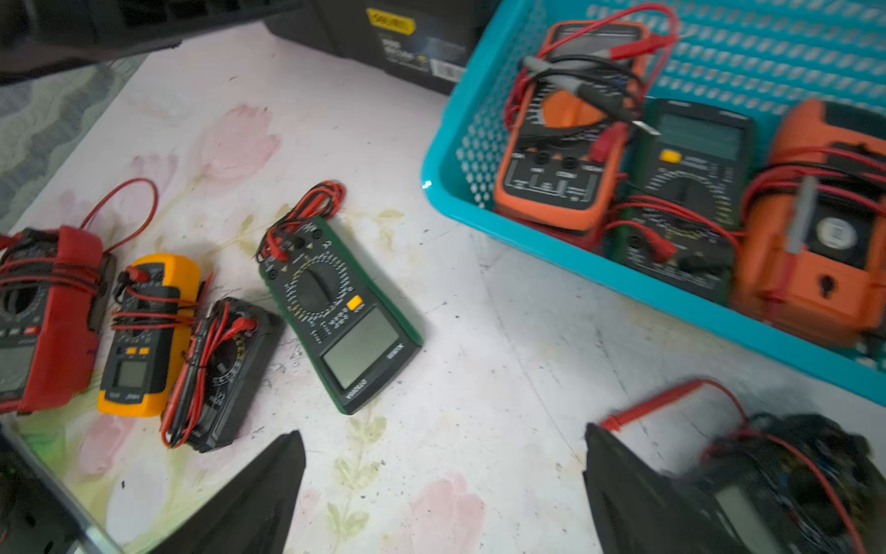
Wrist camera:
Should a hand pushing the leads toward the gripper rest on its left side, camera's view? yes
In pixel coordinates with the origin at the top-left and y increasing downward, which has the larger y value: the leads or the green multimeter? the green multimeter
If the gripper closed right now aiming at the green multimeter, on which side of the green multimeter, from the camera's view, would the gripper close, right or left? right
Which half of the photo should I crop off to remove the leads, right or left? left
